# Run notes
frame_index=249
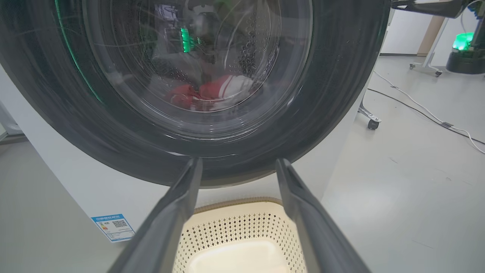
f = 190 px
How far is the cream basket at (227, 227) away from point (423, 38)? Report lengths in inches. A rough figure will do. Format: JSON {"estimate_in": 136}
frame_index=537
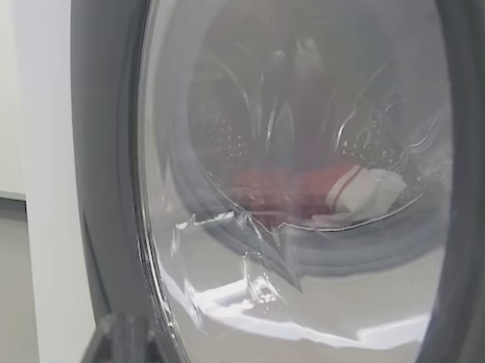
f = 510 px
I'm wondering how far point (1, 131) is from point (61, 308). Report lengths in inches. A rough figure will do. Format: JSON {"estimate_in": 26}
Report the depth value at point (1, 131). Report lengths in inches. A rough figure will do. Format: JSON {"estimate_in": 41}
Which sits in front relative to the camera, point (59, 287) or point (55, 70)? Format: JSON {"estimate": "point (55, 70)"}
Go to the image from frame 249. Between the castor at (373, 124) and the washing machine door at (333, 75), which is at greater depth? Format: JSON {"estimate": "castor"}
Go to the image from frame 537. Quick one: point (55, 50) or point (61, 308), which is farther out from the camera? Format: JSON {"estimate": "point (61, 308)"}
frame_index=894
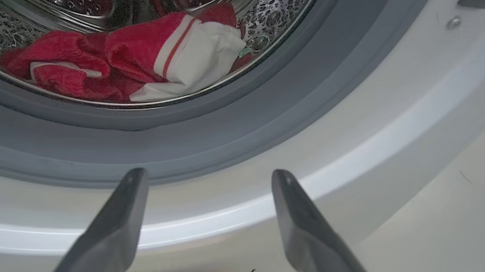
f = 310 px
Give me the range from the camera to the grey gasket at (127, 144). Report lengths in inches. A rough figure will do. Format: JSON {"estimate_in": 9}
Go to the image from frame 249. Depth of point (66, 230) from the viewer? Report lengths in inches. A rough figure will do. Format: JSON {"estimate_in": 19}
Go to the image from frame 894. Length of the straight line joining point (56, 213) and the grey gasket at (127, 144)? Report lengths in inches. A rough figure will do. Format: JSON {"estimate_in": 3}
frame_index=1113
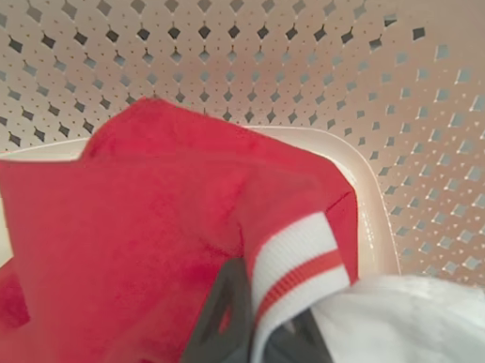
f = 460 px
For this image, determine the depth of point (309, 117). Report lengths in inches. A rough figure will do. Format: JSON {"estimate_in": 9}
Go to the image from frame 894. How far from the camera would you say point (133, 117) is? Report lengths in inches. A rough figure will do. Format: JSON {"estimate_in": 10}
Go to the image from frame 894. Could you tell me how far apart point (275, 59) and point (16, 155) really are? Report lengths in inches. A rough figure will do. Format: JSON {"estimate_in": 7}
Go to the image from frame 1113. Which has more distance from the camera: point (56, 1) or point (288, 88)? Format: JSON {"estimate": "point (288, 88)"}
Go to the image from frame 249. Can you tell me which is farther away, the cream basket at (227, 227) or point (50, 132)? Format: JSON {"estimate": "cream basket at (227, 227)"}
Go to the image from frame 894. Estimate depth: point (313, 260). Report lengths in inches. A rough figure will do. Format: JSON {"estimate_in": 3}
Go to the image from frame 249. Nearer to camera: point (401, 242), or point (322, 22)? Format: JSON {"estimate": "point (322, 22)"}
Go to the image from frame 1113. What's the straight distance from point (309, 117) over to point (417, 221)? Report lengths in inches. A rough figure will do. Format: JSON {"estimate_in": 3}
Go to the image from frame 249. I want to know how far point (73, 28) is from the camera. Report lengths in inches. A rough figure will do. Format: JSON {"estimate_in": 8}
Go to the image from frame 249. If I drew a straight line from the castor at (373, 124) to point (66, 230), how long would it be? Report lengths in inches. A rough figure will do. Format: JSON {"estimate_in": 51}
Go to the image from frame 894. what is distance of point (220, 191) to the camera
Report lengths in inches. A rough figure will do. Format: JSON {"estimate_in": 10}
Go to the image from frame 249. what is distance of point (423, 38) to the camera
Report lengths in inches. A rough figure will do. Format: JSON {"estimate_in": 92}
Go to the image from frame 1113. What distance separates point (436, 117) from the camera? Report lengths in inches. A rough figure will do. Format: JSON {"estimate_in": 7}
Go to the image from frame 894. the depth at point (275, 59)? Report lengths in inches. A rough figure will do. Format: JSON {"estimate_in": 8}
